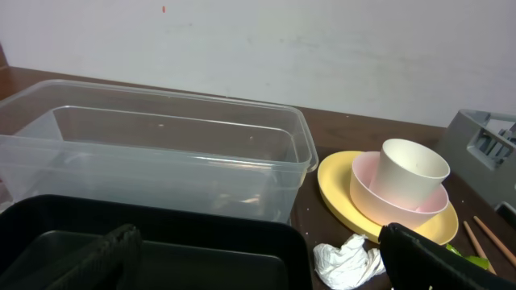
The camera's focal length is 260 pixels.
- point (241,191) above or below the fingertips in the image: above
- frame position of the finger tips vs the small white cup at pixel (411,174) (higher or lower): lower
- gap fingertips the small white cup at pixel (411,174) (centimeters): 24.7
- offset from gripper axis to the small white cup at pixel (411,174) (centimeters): right: 16.4, then down: 7.9
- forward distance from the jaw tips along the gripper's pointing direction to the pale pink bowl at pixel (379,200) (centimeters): 17.1
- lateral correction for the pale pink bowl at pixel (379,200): right
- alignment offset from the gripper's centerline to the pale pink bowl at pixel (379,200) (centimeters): right: 13.7, then down: 11.7
